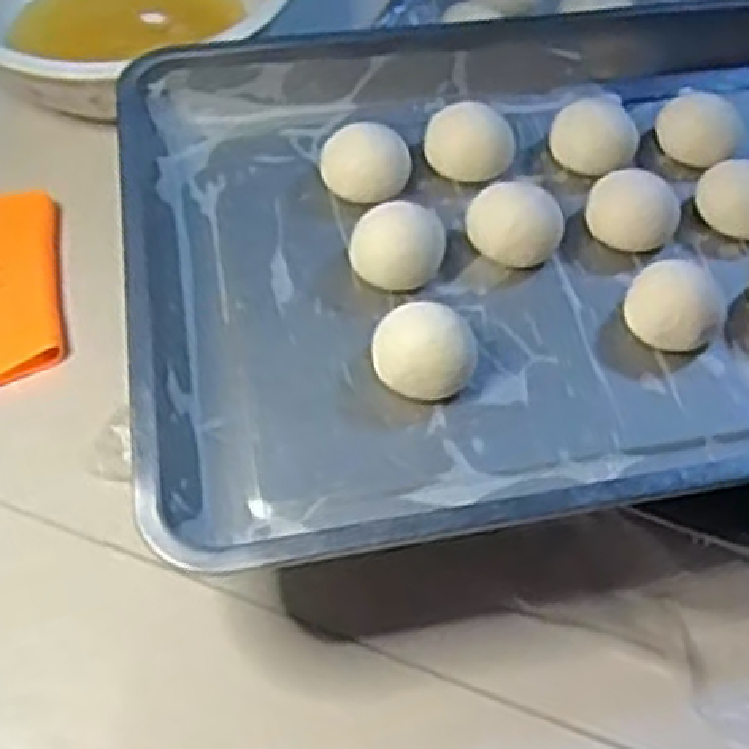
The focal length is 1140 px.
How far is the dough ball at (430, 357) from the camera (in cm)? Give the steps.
Edges: (370, 351), (477, 351)
True size: about 6.0 cm
Size in pixels = 477 - 370 = 107 px
Depth = focal length * true size / size in pixels = 1140 * 6.0 / 107 = 63.9 cm
